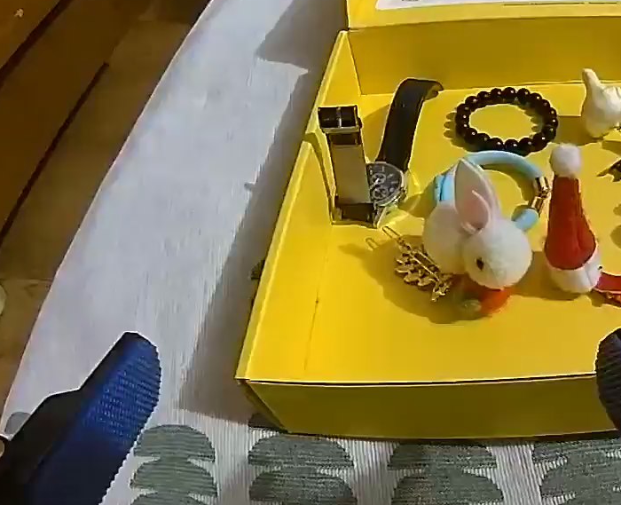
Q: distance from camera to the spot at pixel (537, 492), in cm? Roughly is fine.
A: 21 cm
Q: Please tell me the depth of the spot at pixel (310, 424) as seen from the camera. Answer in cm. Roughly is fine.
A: 23 cm
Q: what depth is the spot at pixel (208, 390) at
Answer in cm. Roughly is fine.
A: 26 cm
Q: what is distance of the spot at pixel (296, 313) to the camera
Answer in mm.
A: 255 mm
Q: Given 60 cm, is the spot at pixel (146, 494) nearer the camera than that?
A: yes
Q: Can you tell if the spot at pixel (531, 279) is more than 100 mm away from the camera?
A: yes
